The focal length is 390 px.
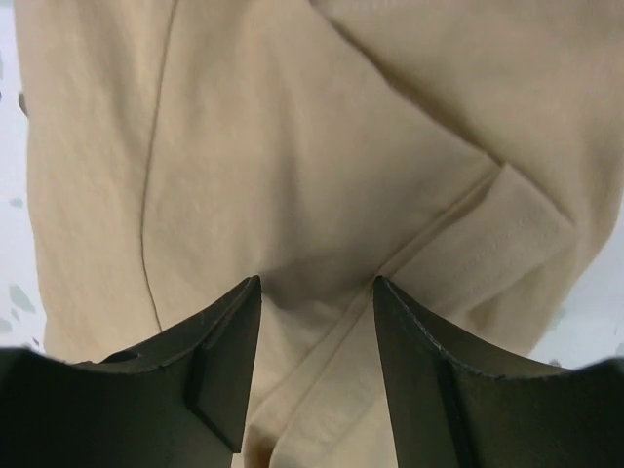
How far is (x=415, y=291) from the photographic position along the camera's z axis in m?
0.144

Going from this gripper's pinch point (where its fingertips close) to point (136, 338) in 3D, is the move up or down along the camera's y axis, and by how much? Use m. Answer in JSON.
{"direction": "down", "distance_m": 0.031}

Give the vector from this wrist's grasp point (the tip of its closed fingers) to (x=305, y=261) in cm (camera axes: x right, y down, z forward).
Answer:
(-0.4, -1.0, -0.2)

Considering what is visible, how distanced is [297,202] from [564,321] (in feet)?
0.364

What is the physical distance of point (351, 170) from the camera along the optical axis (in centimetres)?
13.2

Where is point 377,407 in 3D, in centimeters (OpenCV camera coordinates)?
(2.5, 7.2, 16.5)

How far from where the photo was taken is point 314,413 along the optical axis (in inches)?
6.76

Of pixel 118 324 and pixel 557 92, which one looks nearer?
pixel 557 92

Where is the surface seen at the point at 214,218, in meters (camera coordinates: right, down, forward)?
(-0.042, -0.008, 0.152)

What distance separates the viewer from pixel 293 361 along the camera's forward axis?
16.9 cm

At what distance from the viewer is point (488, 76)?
11.6 centimetres

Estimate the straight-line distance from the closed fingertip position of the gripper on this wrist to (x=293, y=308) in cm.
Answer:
1.5

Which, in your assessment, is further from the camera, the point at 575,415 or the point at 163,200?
the point at 163,200

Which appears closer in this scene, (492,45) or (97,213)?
(492,45)

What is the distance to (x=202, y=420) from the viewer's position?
7.6cm

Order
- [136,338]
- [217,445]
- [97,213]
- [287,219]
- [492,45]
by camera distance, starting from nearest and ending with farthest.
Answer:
1. [217,445]
2. [492,45]
3. [287,219]
4. [97,213]
5. [136,338]

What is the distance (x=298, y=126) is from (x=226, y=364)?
0.080m

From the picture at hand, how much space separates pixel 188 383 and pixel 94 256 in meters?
0.139

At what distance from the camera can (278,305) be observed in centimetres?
15.8

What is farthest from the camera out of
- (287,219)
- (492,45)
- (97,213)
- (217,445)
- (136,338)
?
(136,338)

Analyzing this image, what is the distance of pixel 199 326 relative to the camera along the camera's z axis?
94 mm

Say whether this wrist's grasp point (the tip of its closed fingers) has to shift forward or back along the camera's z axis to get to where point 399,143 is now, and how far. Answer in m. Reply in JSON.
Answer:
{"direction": "back", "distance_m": 0.022}

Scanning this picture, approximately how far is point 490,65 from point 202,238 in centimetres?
12.0

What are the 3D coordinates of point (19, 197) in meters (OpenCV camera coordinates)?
(-0.149, -0.021, 0.188)

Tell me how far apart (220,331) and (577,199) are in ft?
0.388

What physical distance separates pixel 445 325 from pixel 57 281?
193mm

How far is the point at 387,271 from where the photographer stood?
0.469 ft
